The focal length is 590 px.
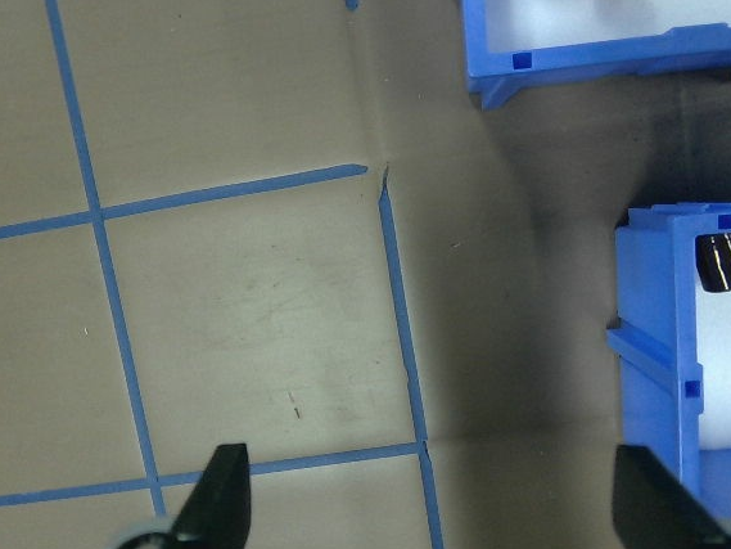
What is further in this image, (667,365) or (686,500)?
(667,365)

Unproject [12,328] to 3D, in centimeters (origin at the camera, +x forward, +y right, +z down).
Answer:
(51.7, -30.5, 4.7)

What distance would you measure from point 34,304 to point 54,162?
0.401 feet

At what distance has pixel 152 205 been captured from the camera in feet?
1.609

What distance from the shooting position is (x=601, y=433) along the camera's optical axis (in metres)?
0.484

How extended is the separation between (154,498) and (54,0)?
42.4 cm

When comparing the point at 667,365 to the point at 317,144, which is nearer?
the point at 667,365

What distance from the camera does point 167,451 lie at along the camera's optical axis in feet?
1.707

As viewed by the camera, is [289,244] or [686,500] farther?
[289,244]

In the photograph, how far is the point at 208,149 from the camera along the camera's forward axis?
48.0 centimetres

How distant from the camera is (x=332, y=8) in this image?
0.456 meters

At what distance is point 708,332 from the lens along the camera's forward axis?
455 mm

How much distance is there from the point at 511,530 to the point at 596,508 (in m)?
0.072

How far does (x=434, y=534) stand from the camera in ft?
1.669

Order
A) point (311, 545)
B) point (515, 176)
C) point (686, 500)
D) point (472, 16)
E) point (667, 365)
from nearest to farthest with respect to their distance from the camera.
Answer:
point (686, 500) < point (472, 16) < point (667, 365) < point (515, 176) < point (311, 545)

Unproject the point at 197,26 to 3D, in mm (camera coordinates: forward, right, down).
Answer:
(467, -133, -195)

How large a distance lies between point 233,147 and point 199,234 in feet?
0.252

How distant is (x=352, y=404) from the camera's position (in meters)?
0.499

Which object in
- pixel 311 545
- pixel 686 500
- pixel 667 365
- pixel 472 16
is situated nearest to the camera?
pixel 686 500

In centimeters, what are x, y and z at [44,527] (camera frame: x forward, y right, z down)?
(54.1, -29.0, 22.9)

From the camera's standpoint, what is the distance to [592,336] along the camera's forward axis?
18.65 inches

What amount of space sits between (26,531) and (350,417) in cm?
31.8

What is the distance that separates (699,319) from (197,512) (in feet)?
1.464
